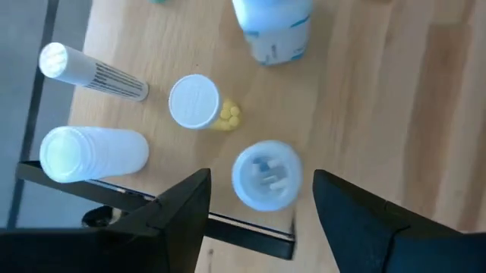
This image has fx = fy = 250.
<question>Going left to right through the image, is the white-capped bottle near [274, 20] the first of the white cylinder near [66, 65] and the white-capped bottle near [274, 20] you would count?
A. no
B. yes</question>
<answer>A</answer>
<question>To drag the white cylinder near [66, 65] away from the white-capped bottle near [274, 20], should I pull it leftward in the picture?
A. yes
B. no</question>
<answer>A</answer>
